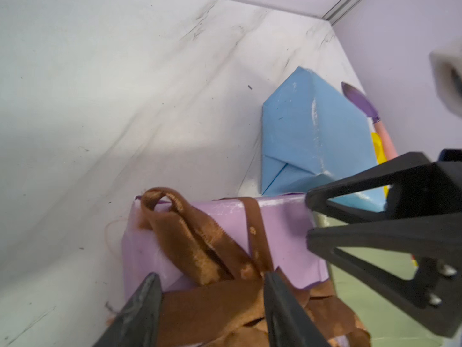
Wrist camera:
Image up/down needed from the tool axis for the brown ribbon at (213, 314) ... down
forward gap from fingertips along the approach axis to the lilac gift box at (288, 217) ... 0.062 m
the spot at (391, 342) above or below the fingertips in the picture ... below
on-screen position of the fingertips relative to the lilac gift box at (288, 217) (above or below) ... below
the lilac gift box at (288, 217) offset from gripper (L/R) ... 0.053 m right
